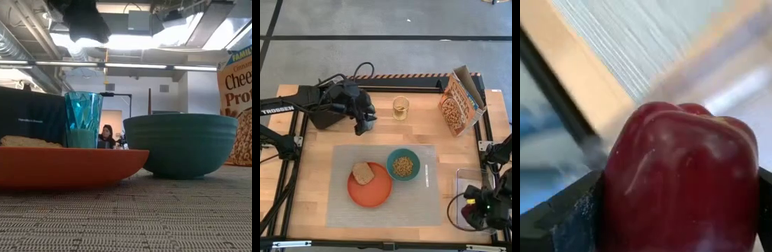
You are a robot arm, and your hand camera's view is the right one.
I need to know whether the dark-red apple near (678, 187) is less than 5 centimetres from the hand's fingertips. Yes.
